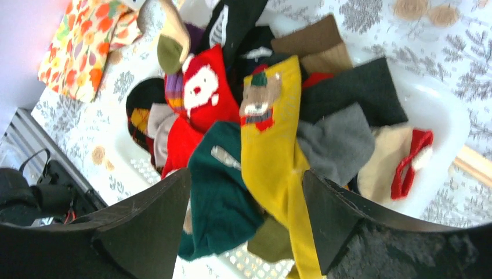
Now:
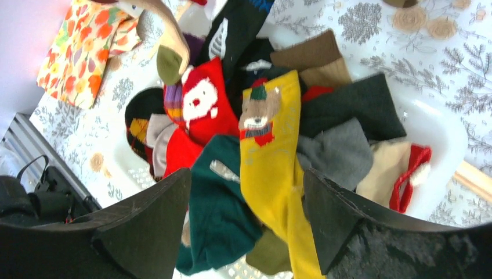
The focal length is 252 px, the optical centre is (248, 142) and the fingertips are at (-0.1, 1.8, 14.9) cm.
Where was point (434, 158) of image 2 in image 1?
[436, 142]
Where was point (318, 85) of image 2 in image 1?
[319, 72]
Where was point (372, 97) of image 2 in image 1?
[373, 82]
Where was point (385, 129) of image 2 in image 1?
[386, 115]
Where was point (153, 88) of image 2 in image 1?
[154, 77]
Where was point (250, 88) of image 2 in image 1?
[251, 74]
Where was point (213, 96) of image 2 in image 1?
[214, 83]
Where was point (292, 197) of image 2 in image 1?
[292, 181]
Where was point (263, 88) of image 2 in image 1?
[263, 74]
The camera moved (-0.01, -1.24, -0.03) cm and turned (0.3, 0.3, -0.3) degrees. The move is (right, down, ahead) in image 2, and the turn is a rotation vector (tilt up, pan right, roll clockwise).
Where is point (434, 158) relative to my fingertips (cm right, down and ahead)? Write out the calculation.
Match in image 1: (436, 142)
Lens distortion: small
Corrected for the turn = (436, 142) rotated by (-0.3, -0.3, 0.3) degrees = (434, 144)
Disparity in y = 144 - 158 = -14 px
Pixels from centre = 144 - 142 = 2 px
Depth = (focal length * move down - pixels from centre * move ahead) / disparity = (252 * (-1.24) - 2 * (-0.03)) / (-14) = (-312.48 - (-0.06)) / (-14) = -312.42 / (-14) = 22.3 cm
Right of the camera: about 16.7 cm
Down from the camera: about 1.5 cm
From the fingertips = (right, down, depth) - fingertips = (16.7, 1.5, 22.3) - (-0.1, 1.8, 14.9) = (16.8, -0.3, 7.4) cm
Between the fingers? no
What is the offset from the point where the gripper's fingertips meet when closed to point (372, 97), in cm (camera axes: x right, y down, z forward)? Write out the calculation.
Match in image 1: (373, 82)
Lens distortion: small
Corrected for the turn = (373, 82) rotated by (-0.3, -0.3, 0.3) degrees = (372, 84)
Disparity in y = 84 - 97 = -13 px
Pixels from centre = 84 - 142 = -58 px
Depth = (focal length * move down - pixels from centre * move ahead) / disparity = (252 * (-1.24) - (-58) * (-0.03)) / (-13) = (-312.48 - 1.74) / (-13) = -314.22 / (-13) = 24.2 cm
Right of the camera = (x - centre x) * depth / focal length = (372 - 248) * 24.2 / 252 = 11.9 cm
Down from the camera = (y - centre y) * depth / focal length = (97 - 142) * 24.2 / 252 = -4.3 cm
From the fingertips = (right, down, depth) - fingertips = (11.9, -4.3, 24.2) - (-0.1, 1.8, 14.9) = (12.0, -6.1, 9.3) cm
Between the fingers? no
